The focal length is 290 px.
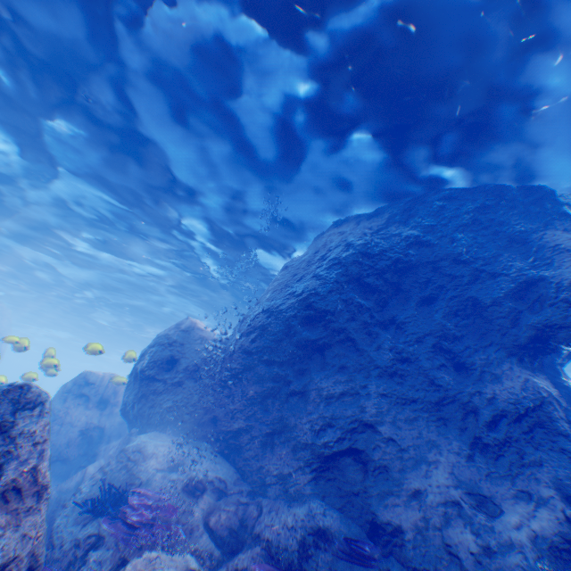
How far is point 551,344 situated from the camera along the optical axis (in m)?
6.30

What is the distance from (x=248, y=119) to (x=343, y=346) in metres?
6.87

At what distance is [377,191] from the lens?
30.3 ft

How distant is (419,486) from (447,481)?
0.54m

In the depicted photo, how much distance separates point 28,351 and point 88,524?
75.0 meters

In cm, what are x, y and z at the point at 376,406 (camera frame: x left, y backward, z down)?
(-219, -691, 292)

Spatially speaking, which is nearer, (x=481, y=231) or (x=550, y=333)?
(x=550, y=333)

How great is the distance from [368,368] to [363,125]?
643 centimetres

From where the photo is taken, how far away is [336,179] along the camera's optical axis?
9.15 metres

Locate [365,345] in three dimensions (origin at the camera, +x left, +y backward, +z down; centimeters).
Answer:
(-217, -777, 164)

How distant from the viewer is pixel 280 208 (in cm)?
1070

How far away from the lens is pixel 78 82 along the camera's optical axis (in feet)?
26.2

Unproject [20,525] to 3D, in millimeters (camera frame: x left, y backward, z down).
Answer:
(3471, -3746, 3143)

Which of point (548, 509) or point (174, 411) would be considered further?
point (174, 411)

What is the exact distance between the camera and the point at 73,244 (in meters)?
16.1

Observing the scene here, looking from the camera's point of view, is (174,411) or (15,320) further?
(15,320)

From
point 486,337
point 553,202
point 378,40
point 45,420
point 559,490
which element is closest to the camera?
point 45,420

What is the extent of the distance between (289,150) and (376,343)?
243 inches

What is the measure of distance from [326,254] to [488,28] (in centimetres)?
593

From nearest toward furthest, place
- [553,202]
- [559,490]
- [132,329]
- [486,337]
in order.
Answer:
[559,490]
[486,337]
[553,202]
[132,329]

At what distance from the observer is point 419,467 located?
604 centimetres

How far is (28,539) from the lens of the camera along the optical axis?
12.4ft

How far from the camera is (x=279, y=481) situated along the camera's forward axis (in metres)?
6.64
